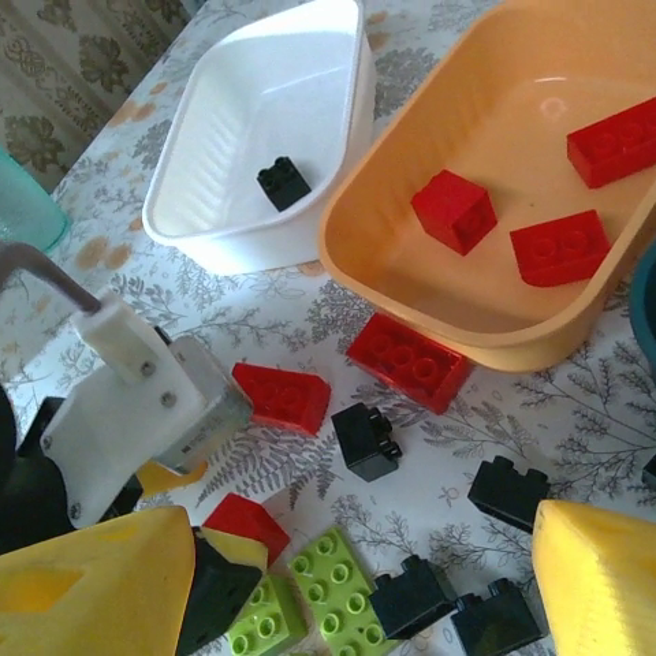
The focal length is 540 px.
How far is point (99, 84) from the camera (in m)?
0.692
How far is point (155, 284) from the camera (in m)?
0.450
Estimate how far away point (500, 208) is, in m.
0.346
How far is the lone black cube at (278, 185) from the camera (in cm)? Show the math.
Physical size ≈ 3.2 cm
Edges: (265, 195), (299, 171)
Size in the image = √((299 - 265)² + (195 - 171)²) = 42 px
Depth = focal length · physical size / size in the image = 540 · 3.2 / 42 = 41.1 cm
